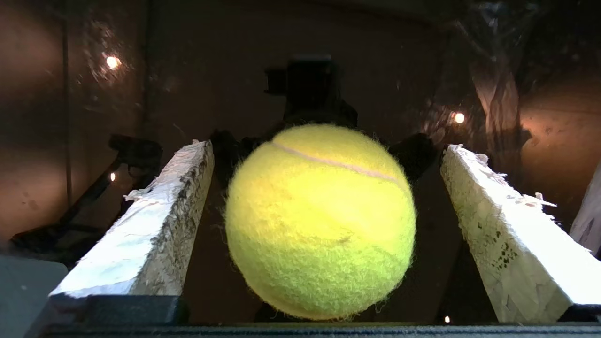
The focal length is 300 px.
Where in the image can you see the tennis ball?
(320, 221)

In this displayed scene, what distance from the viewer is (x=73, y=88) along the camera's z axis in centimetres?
24.8
